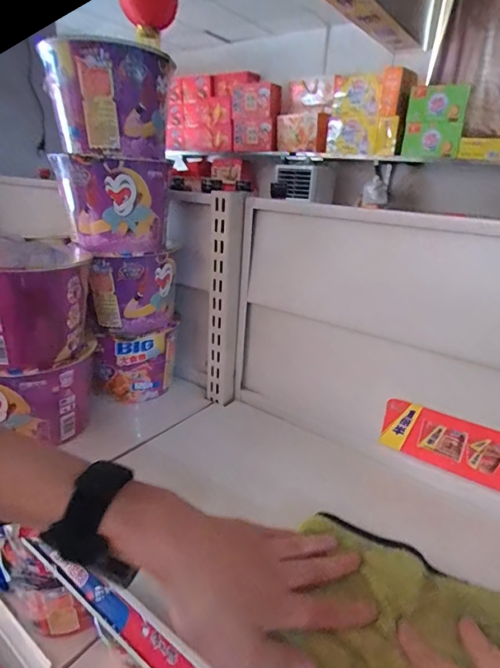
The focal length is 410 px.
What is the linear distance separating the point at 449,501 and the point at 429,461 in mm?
43

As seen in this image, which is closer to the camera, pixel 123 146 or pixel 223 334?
pixel 123 146

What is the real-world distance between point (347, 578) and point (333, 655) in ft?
0.217

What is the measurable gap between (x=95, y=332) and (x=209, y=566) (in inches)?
14.19

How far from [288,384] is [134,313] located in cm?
22.6

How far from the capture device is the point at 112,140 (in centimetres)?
45.5

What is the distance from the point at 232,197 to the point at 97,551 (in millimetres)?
383

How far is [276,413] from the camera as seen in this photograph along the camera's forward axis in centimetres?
55.0

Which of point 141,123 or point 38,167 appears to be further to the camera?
point 38,167

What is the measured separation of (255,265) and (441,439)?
29.5 cm

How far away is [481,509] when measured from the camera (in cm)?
41.3

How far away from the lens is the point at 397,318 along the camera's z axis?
49.6 cm

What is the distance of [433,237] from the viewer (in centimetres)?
40.8

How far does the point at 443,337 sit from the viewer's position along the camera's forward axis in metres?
0.450

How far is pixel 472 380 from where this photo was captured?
17.23 inches

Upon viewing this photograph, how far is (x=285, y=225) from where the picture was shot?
49.0cm

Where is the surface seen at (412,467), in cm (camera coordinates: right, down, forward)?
(18.5, 15.1, 46.0)

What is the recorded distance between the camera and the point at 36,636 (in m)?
0.509

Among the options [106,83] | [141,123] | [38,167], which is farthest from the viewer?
[38,167]

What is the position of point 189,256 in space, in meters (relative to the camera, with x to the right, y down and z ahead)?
(-0.083, -0.106, 0.555)

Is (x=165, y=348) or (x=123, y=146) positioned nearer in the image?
(x=123, y=146)

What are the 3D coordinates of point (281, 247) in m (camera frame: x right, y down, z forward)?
(0.040, -0.108, 0.506)

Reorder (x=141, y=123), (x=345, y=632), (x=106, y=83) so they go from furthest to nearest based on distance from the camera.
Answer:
(x=141, y=123)
(x=106, y=83)
(x=345, y=632)
